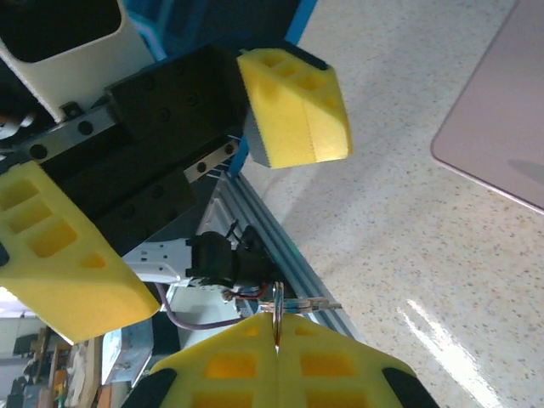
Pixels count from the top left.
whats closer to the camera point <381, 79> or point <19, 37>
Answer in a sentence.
Point <19, 37> is closer to the camera.
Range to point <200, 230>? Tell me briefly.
Maybe 87.7 centimetres.
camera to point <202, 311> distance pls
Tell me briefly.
Roughly 78.1 centimetres from the viewpoint.
